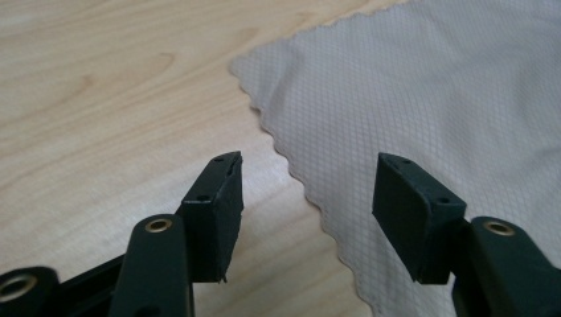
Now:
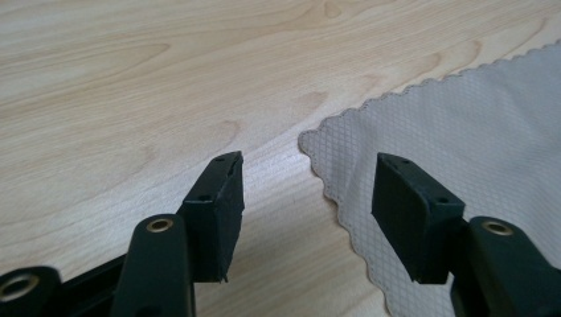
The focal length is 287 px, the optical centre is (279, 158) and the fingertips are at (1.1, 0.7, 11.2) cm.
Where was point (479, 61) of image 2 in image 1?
out of view
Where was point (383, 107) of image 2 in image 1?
[311, 36]
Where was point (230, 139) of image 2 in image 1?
[165, 66]
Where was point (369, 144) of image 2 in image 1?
[295, 64]
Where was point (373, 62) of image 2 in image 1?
[304, 2]
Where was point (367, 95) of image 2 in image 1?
[297, 29]
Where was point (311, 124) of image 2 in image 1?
[242, 52]
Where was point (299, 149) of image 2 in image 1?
[229, 72]
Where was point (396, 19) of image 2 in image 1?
out of view
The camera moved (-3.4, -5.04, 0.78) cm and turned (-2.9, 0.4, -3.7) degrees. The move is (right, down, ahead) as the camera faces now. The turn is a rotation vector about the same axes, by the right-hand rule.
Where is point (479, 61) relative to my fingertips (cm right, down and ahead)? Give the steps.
Same point in image 1: out of view, so can't triangulate
Depth ≈ 17.8 cm
Right of the camera ≈ 12.6 cm
Down from the camera ≈ -6.1 cm
From the fingertips = (right, down, depth) - fingertips = (12.6, -6.1, 17.8) - (1.1, 0.7, 11.2) = (11.5, -6.8, 6.6) cm
Would closing now pinch that exact spot? no
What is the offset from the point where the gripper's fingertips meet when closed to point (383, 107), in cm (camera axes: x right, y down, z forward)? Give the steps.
Same point in image 1: (311, 36)
Lens distortion: small
With the camera's turn undone = (311, 36) rotated by (2.9, -0.4, 3.7) degrees = (318, 21)
Disparity in y = 21 - 107 = -86 px
Pixels from centre = 21 - 158 = -137 px
Depth = (focal length × move down - pixels from centre × move ahead) / disparity = (287 × (-5.04) - (-137) × 0.78) / (-86) = (-1446.48 - (-106.86)) / (-86) = -1339.62 / (-86) = 15.6 cm
Right of the camera = (x - centre x) × depth / focal length = (383 - 279) × 15.6 / 287 = 5.7 cm
Down from the camera = (y - centre y) × depth / focal length = (107 - 158) × 15.6 / 287 = -2.8 cm
From the fingertips = (right, down, depth) - fingertips = (5.7, -2.8, 15.6) - (1.1, 0.7, 11.2) = (4.6, -3.5, 4.4) cm
Would closing now pinch that exact spot? no
